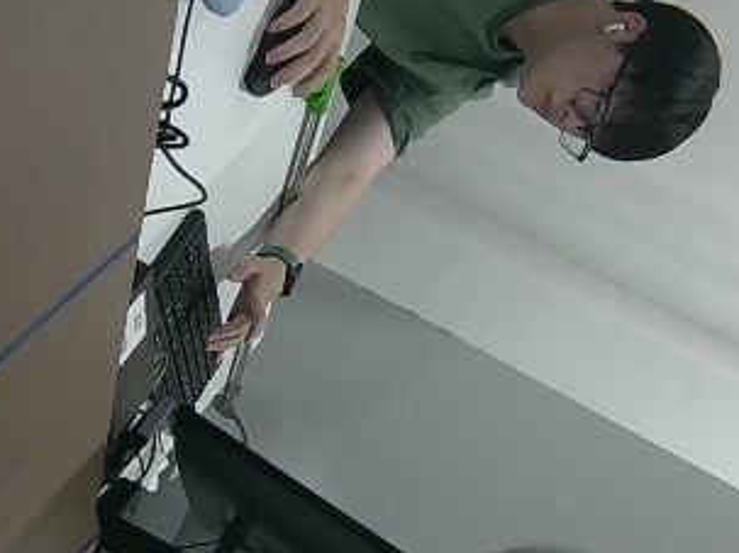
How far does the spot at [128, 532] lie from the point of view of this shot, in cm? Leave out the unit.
122.8
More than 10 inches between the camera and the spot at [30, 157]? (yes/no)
Yes
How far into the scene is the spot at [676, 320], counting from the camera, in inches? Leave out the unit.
103.5
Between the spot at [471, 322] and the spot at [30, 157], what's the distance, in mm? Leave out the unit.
1926
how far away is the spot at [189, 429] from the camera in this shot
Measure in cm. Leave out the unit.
104.4
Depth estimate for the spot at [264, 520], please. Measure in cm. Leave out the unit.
113.0
